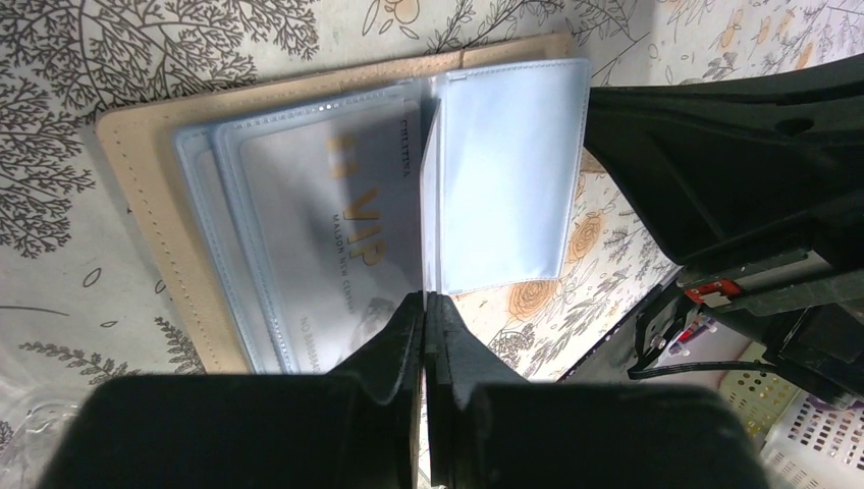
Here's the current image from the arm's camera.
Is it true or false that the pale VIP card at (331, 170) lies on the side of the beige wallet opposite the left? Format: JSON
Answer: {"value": "true"}
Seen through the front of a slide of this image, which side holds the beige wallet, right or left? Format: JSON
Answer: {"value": "left"}
